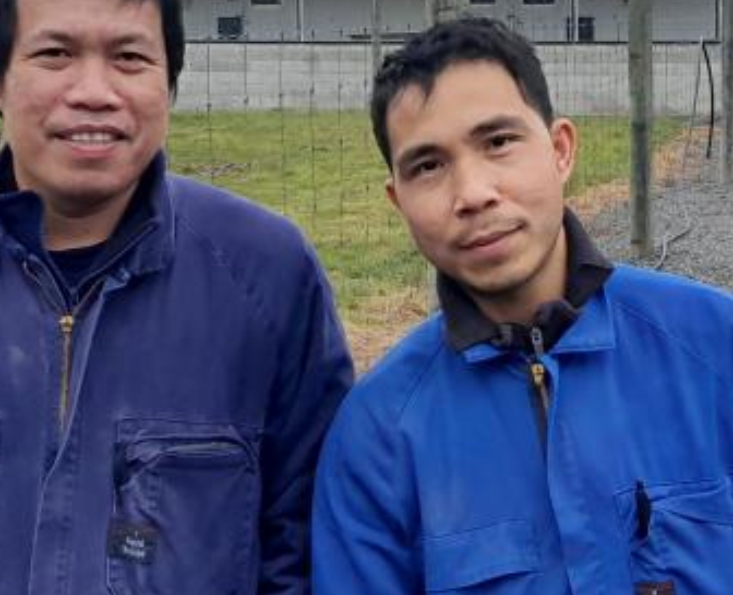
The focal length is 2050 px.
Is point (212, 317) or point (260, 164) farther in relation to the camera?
point (260, 164)

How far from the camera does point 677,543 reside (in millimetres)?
2596

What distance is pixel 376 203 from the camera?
60.5 feet

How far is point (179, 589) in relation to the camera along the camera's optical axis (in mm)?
2625

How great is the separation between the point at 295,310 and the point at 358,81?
3359cm

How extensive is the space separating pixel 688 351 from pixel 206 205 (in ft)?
2.24

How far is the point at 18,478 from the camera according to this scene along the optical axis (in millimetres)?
2595

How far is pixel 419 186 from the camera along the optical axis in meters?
2.79

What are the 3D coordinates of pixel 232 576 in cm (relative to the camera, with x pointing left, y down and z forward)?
(18, 37, 269)

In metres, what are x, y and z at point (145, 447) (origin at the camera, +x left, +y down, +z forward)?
(0.28, 0.19, 2.62)

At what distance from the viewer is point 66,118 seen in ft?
8.87

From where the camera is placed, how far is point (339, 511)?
2.68 m

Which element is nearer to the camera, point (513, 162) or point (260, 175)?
point (513, 162)

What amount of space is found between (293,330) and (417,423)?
24 centimetres

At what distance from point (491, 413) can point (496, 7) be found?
37888mm

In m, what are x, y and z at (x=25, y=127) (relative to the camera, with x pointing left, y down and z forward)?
(0.46, -0.23, 2.74)

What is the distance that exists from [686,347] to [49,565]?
2.85ft

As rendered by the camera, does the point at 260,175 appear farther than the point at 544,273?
Yes

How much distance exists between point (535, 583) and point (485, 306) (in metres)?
0.38

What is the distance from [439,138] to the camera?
2760mm

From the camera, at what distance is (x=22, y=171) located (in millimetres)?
2753
